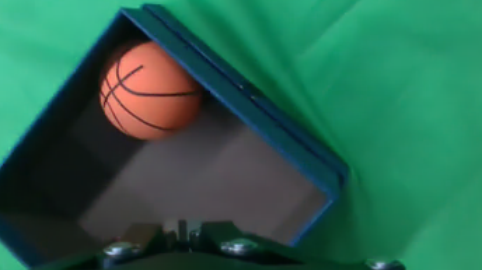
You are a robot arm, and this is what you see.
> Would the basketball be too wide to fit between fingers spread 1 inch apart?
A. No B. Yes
B.
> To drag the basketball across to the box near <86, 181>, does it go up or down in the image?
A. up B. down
B.
